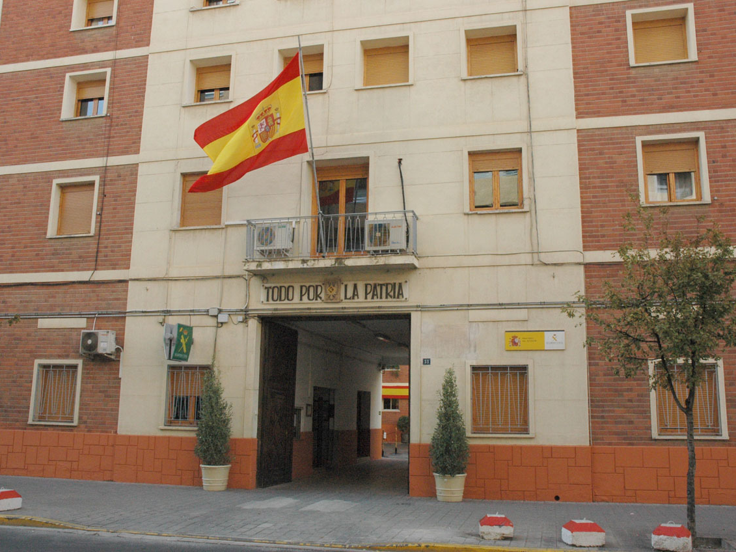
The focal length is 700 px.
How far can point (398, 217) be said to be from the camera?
13335mm

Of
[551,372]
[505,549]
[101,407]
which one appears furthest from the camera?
[101,407]

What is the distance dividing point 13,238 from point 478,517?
11.9 m

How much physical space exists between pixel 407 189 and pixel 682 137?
5.03 m

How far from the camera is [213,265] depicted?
1433cm

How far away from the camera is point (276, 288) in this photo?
13856 mm

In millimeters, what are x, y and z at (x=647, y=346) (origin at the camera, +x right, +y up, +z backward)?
(4607, -1165, -11606)

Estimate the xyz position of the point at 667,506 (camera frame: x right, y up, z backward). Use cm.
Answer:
(479, -369, -1125)

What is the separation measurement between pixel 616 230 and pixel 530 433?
12.8ft

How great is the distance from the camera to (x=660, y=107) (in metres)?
12.7

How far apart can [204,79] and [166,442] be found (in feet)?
25.9

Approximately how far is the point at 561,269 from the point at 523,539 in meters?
5.31

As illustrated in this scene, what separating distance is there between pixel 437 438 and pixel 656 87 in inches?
294

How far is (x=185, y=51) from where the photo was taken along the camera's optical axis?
613 inches

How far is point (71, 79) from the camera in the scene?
1636 cm

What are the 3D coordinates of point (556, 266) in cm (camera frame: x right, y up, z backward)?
(337, 17, -1261)

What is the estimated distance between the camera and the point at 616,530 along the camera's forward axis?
9.33 metres

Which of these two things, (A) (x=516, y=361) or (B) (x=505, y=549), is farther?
(A) (x=516, y=361)

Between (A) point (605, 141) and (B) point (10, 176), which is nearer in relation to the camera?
(A) point (605, 141)

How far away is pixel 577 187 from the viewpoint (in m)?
12.8

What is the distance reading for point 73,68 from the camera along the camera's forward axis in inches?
645

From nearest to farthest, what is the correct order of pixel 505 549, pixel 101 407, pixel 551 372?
pixel 505 549
pixel 551 372
pixel 101 407

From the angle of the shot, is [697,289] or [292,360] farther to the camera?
[292,360]
